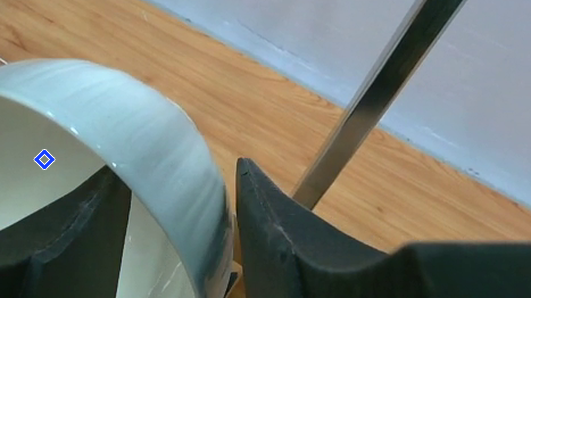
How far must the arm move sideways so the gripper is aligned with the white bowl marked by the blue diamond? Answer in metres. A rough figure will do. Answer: 0.06 metres to the left
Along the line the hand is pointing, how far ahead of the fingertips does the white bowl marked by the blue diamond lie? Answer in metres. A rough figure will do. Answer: 0.02 metres
